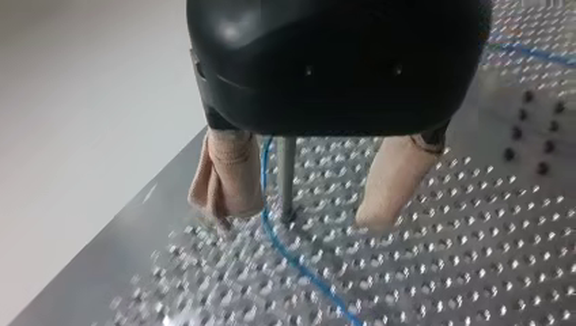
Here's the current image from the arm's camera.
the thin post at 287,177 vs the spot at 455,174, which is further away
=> spot at 455,174
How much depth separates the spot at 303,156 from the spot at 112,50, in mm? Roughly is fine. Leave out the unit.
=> 83
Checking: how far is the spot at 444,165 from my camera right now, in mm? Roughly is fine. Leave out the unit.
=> 367
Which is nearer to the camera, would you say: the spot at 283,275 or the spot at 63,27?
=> spot at 283,275
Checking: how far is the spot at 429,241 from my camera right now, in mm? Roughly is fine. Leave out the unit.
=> 321
